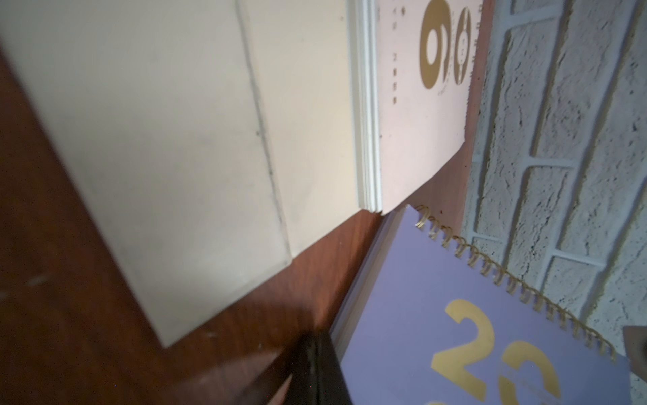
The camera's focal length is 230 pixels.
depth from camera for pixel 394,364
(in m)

Looks like 0.094 meters.

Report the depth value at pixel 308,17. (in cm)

It's roughly 6.2 centimeters from the lens.

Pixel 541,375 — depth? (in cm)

That's 10.9 centimeters.

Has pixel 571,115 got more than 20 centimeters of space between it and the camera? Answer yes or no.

yes

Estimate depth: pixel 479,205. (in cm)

The camera is 34.0 centimeters from pixel 479,205.

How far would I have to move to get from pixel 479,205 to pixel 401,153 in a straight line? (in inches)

It's about 12.0 inches.

